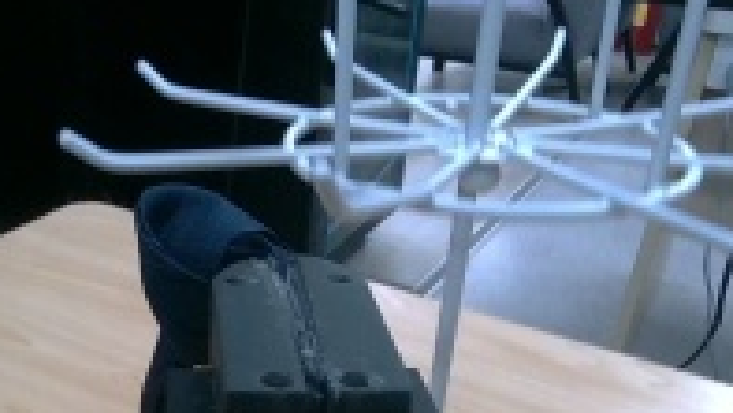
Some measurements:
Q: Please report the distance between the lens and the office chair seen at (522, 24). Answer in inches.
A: 127.5 inches from the camera.
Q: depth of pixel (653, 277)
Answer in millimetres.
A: 1642 millimetres or so.
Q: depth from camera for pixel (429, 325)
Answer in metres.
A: 0.528 metres from the camera.
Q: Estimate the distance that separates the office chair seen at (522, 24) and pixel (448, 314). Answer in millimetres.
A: About 3126 millimetres.
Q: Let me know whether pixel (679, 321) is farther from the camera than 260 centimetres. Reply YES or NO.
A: NO
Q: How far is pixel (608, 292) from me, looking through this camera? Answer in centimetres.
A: Looks like 205.1 centimetres.
